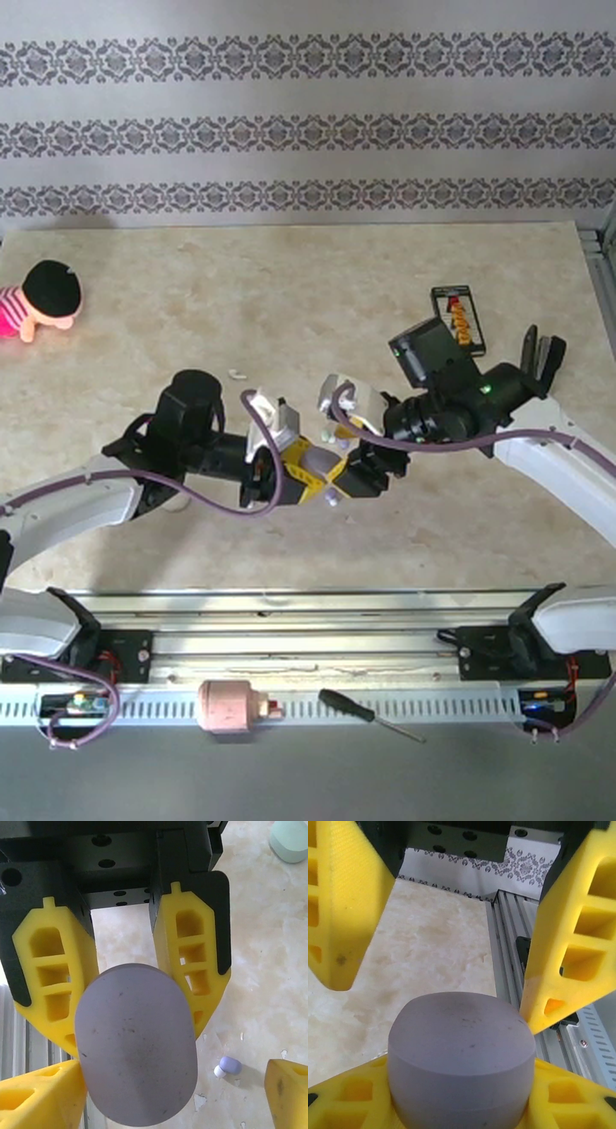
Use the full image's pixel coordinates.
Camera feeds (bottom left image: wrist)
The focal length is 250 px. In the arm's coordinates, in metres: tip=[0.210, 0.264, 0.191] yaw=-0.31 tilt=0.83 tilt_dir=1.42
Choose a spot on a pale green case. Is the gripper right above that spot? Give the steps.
Pale green case: at (290, 839)
Spot straight below the gripper: (177, 1072)
Offset right in the picture ≈ 0.117 m
Offset up in the picture ≈ 0.266 m
Picture right, in the arm's axes = (cos(yaw), sin(yaw)) = (cos(-0.31), sin(-0.31)) = (0.952, -0.305)
Picture up, in the arm's axes = (-sin(yaw), cos(yaw)) = (0.305, 0.952)
Move = offset right × picture right + offset up × picture up = 0.117 × (0.952, -0.305) + 0.266 × (0.305, 0.952) = (0.193, 0.218) m
Target = tip + move = (0.210, 0.264) + (0.193, 0.218) = (0.403, 0.482) m
Distance to move = √(0.193² + 0.218²) = 0.291 m
Lined up (within 0.02 m)? 0.291 ≥ 0.02, so no
